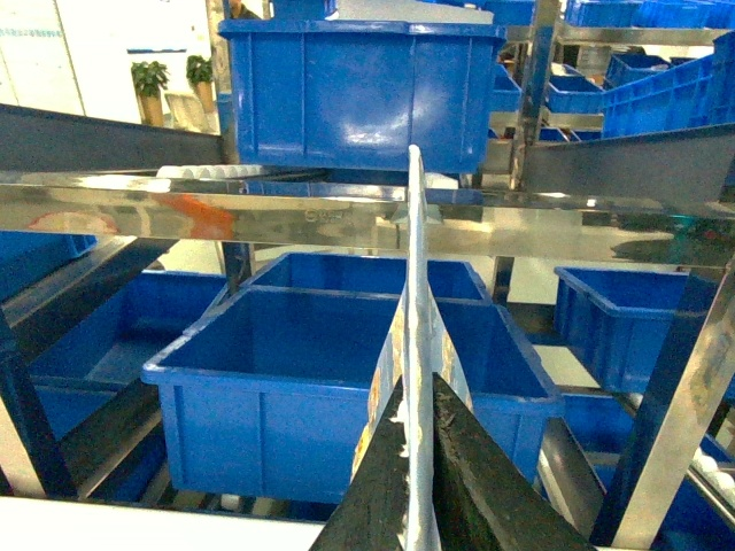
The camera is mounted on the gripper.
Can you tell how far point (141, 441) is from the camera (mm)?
About 692 millimeters from the camera.
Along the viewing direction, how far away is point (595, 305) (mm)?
905 millimeters or so.
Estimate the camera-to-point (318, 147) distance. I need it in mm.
Around 611 millimeters.
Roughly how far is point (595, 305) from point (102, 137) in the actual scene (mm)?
Approximately 887 millimeters.
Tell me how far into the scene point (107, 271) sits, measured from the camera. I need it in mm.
That's 701 millimeters.
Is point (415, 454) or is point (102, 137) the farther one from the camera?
Point (102, 137) is the more distant one.
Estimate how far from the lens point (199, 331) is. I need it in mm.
It's roughly 630 millimeters from the lens.
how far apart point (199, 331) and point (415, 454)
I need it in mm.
Straight line: 613 millimeters.
